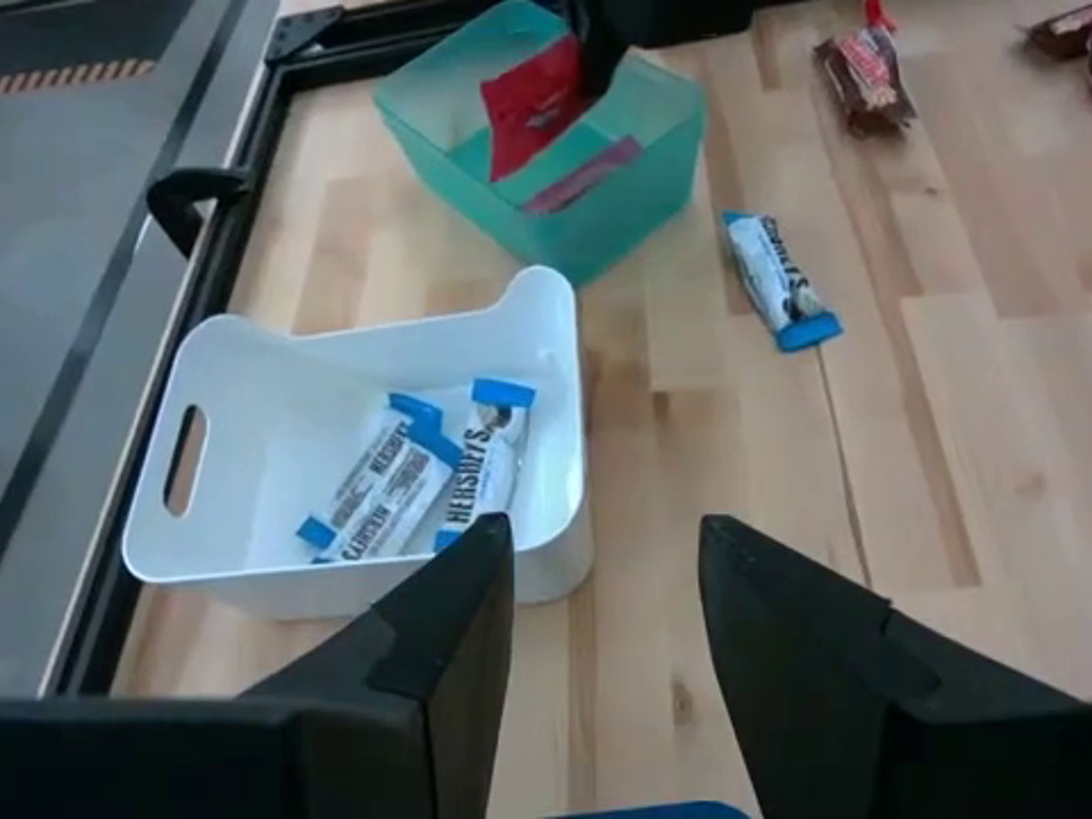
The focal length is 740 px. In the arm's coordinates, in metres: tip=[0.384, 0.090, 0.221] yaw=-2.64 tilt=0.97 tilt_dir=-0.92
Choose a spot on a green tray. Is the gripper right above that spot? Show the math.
Green tray: pixel (547, 137)
Spot straight below the gripper: (693, 781)
Error right in the image ≈ -0.042 m
Error up in the image ≈ 0.332 m
Image right, in the arm's axes = (cos(yaw), sin(yaw)) = (cos(-2.64), sin(-2.64)) = (-0.877, -0.481)
Image up, in the arm's axes = (-sin(yaw), cos(yaw)) = (0.481, -0.877)
Move = error right * image right + error up * image up = -0.042 * (-0.877, -0.481) + 0.332 * (0.481, -0.877) = (0.197, -0.271) m
Goal = tip + move = (0.384, 0.090) + (0.197, -0.271) = (0.581, -0.181) m
Length of the move = sqrt(0.197^2 + (-0.271)^2) = 0.335 m
Lined up (within 0.02 m)? 0.335 >= 0.02, so no
